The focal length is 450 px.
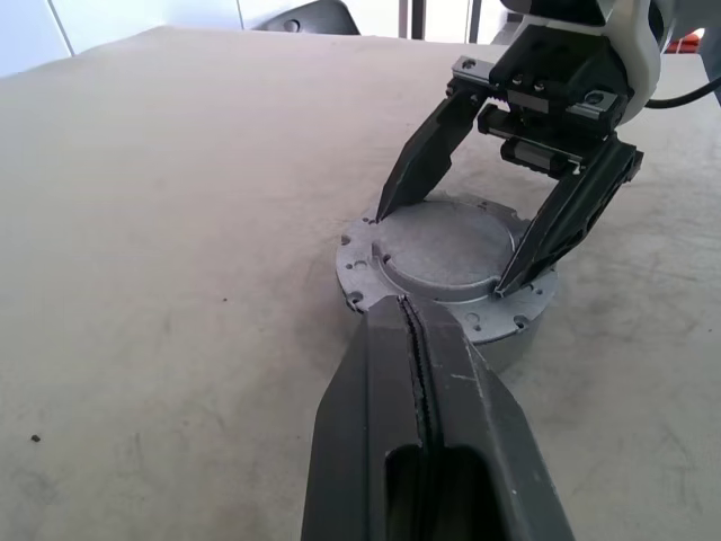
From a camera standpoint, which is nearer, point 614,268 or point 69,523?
point 69,523

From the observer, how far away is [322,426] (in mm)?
62

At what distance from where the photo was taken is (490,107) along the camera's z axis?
0.22 meters

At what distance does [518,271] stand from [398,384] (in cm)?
12.1

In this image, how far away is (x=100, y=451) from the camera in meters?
0.17

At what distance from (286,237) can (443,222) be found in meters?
0.10

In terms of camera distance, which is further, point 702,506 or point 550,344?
point 550,344

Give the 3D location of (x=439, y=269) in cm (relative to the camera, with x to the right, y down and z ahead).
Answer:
(3.4, -0.2, 18.5)

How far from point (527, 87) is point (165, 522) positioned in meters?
0.21

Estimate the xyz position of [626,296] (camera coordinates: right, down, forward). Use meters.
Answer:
(0.132, 0.010, 0.214)

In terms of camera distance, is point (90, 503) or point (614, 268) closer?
point (90, 503)

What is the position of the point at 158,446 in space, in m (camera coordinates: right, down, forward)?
(-0.075, 0.065, 0.167)

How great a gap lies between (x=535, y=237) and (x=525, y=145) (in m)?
0.06

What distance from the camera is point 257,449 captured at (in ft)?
0.54

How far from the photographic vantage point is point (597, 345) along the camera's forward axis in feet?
0.63

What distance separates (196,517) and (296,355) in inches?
2.86

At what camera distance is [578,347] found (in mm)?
191

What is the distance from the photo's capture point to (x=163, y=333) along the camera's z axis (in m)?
0.21

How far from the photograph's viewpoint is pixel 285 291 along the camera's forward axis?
229mm

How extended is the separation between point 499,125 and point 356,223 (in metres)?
0.09

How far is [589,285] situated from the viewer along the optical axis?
0.724 ft
